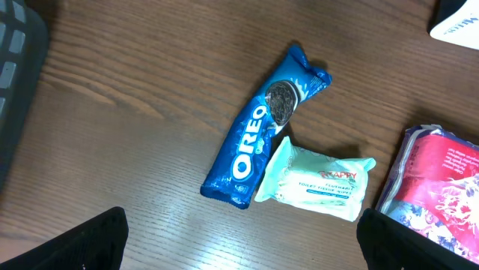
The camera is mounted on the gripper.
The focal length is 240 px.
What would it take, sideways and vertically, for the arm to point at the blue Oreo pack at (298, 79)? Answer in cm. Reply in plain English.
Along its own axes, the gripper should go toward the blue Oreo pack at (298, 79) by 6.1 centimetres to the right and 1.1 centimetres up.
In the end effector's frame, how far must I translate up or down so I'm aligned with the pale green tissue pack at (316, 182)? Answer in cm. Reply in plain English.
The TCP, moving up or down in the gripper's frame to center on the pale green tissue pack at (316, 182), needs to go 8.9 centimetres down.
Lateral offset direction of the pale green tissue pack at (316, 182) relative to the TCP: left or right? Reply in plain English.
Relative to the gripper, the pale green tissue pack at (316, 182) is on the right.
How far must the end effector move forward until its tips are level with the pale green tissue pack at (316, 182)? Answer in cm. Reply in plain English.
To be level with the pale green tissue pack at (316, 182), the gripper must still advance 14.3 centimetres.
